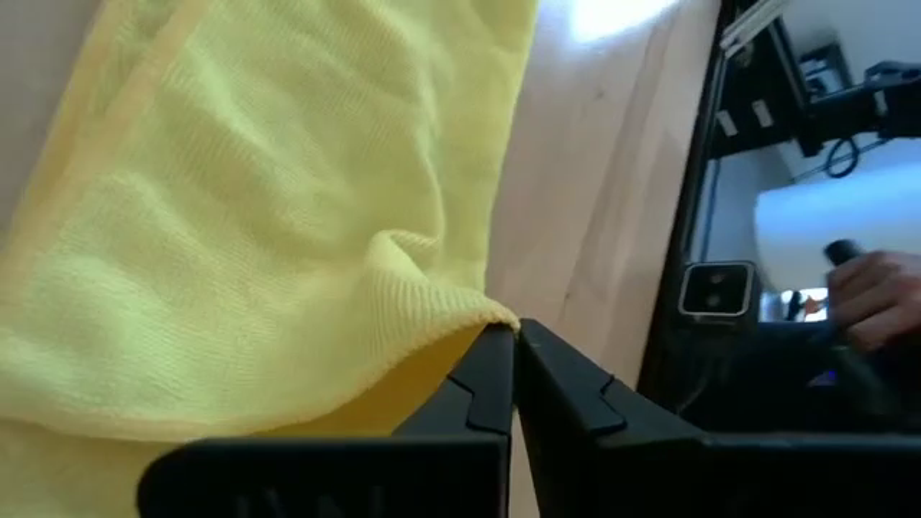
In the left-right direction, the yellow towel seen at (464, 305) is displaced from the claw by 10mm to the left.
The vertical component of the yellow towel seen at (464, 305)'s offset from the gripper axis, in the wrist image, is 11mm up.
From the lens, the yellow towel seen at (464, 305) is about 105mm away.
